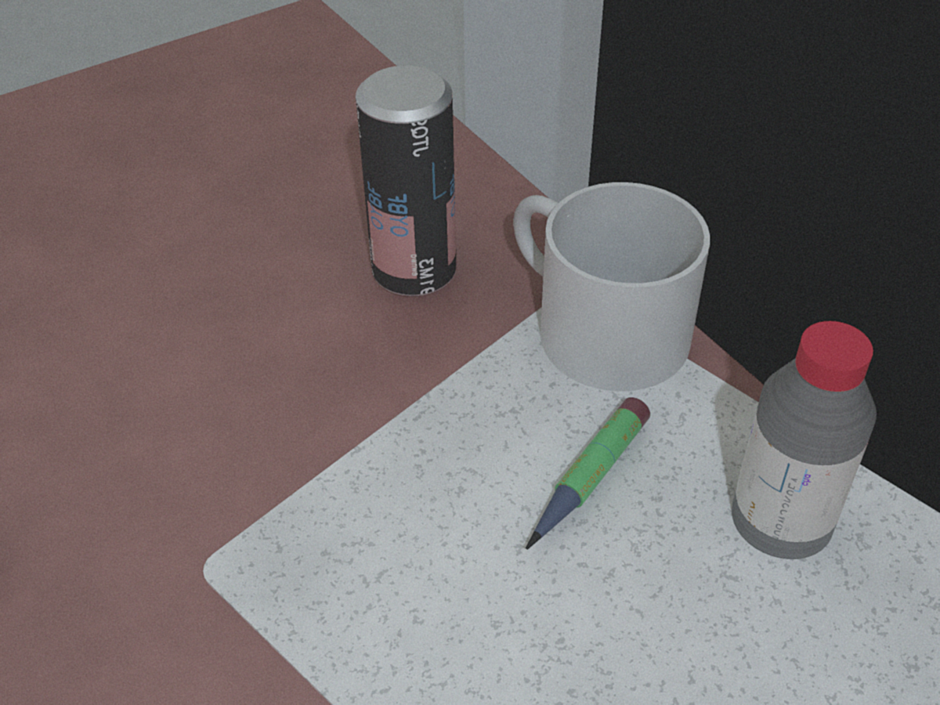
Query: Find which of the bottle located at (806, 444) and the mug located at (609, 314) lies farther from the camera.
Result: mug
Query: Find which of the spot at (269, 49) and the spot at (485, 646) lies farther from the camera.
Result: spot at (269, 49)
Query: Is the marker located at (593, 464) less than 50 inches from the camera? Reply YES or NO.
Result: YES
